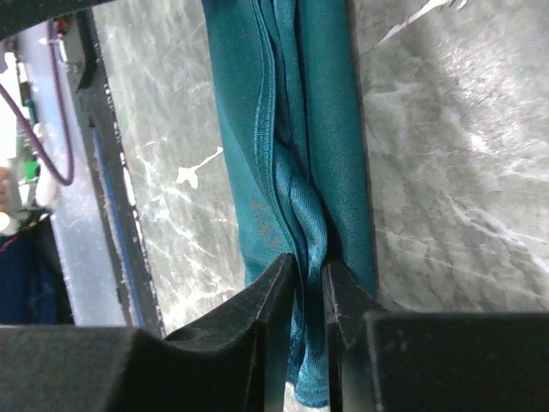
> How far does the cloth seen at [278, 40] lie from the point of view of this shot in centimetres?
14.5
> How far is the cloth seen at [278, 40] laterally from where the fingertips are in centimetres? Use signs: + is right.
-1.1
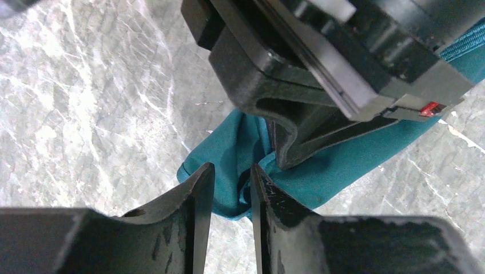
> How far does the cloth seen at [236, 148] lie from the point of view of this shot in centimetres?
16.2
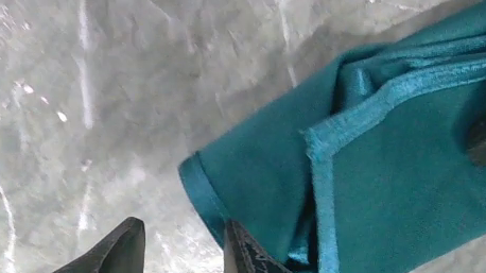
> How far does the cloth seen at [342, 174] lie from the point of view of this shot in centimetres?
15.5
